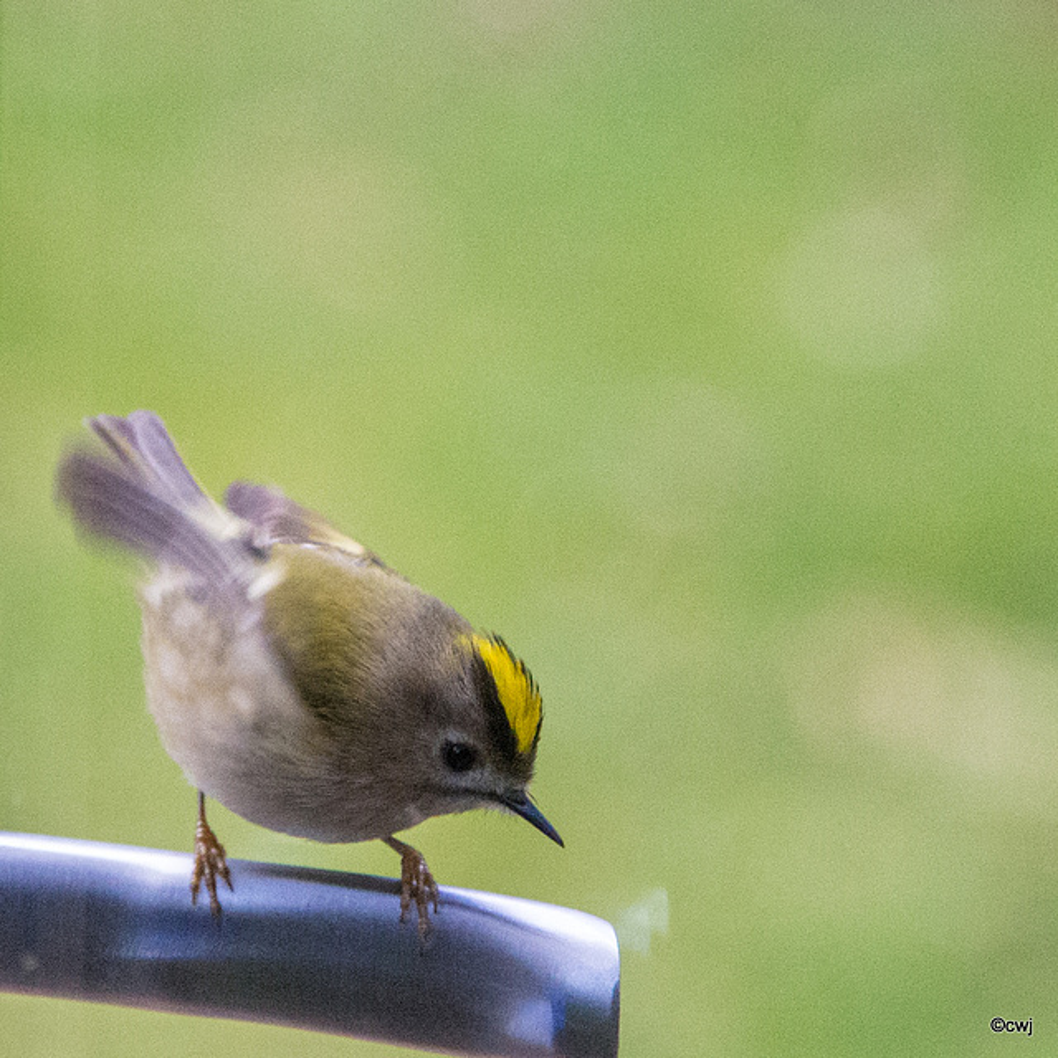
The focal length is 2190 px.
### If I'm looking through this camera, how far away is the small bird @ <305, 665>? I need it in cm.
29.3

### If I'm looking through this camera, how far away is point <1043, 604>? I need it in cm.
41.1

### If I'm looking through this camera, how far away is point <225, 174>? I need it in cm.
39.2

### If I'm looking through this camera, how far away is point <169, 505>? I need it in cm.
29.5

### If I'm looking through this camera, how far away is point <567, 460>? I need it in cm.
41.6

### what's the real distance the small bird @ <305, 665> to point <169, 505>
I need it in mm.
29

